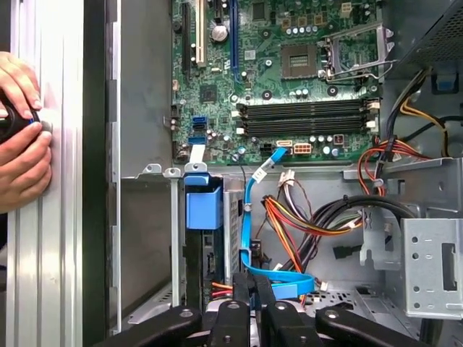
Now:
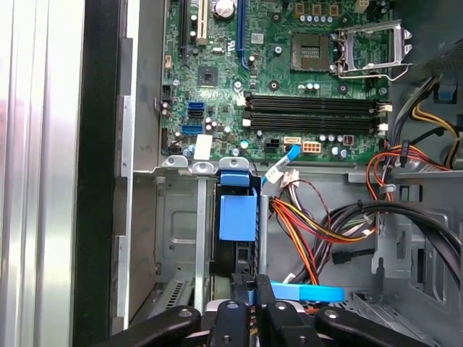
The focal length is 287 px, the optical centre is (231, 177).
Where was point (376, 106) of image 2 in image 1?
[364, 105]
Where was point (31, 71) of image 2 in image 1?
[76, 104]
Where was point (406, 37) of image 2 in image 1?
[387, 35]
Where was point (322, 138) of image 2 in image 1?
[312, 139]
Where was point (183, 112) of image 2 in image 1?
[189, 126]
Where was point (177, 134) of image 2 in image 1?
[184, 145]
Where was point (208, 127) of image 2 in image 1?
[209, 137]
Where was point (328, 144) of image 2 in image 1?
[321, 145]
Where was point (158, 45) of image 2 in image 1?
[166, 72]
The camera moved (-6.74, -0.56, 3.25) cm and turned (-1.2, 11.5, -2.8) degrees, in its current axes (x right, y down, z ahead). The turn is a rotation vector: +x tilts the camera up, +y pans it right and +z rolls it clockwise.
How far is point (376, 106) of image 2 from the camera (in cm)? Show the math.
Match in image 1: (364, 105)
Lens distortion: small
Without the rotation = (364, 105) rotated by (1.2, -11.5, 2.8) degrees = (303, 109)
Parallax in x = 303 − 376 = -73 px
Pixels from centre = 303 − 231 = 72 px
Depth = (focal length × move right − pixels from centre × move ahead) / parallax = (287 × (-6.74) − 72 × 3.25) / (-73) = (-1934.38 − 234) / (-73) = -2168.38 / (-73) = 29.7 cm
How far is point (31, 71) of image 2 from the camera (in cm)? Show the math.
Match in image 1: (76, 104)
Lens distortion: small
Without the rotation = (76, 104) rotated by (1.2, -11.5, 2.8) degrees = (-5, 76)
Parallax in x = -5 − 31 = -36 px
Pixels from centre = -5 − 231 = -236 px
Depth = (focal length × move right − pixels from centre × move ahead) / parallax = (287 × (-6.74) − (-236) × 3.25) / (-36) = (-1934.38 − (-767)) / (-36) = -1167.38 / (-36) = 32.4 cm
